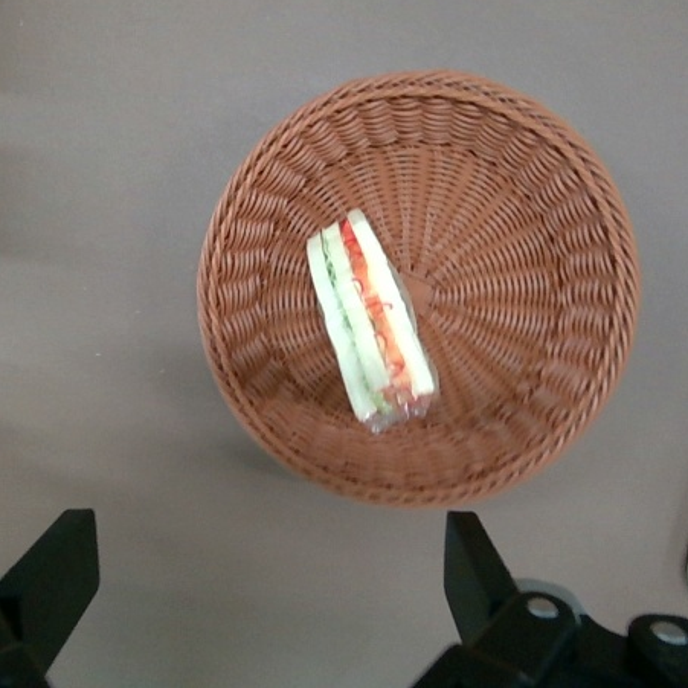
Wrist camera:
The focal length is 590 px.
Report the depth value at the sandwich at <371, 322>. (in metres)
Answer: ~0.355 metres
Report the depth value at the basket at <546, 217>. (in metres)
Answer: ~0.421 metres
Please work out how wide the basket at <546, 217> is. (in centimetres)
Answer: ~29.1 centimetres
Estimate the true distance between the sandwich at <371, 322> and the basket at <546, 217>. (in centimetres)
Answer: ~16.5 centimetres
